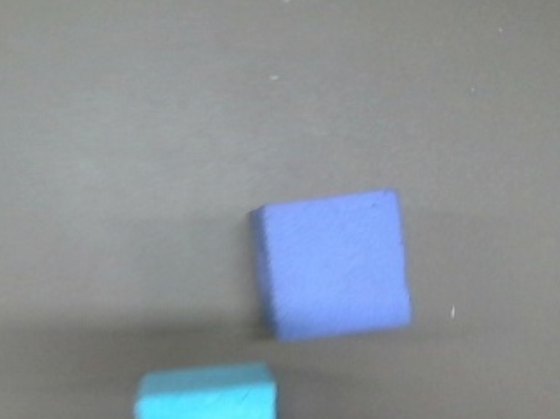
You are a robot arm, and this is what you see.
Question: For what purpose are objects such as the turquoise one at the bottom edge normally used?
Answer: Stacking and building

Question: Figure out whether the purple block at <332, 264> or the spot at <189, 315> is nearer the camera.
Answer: purple block at <332, 264>

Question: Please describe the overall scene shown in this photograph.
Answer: Two painted blocks rest on a plain grey-brown surface. One is blue-purple and lies near the centre, while the other is turquoise and is partly cut off by the bottom edge. A few small pale specks are scattered across the surface.

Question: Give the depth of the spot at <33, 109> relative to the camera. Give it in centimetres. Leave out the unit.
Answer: 33.4

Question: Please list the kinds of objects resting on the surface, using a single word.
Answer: Blocks

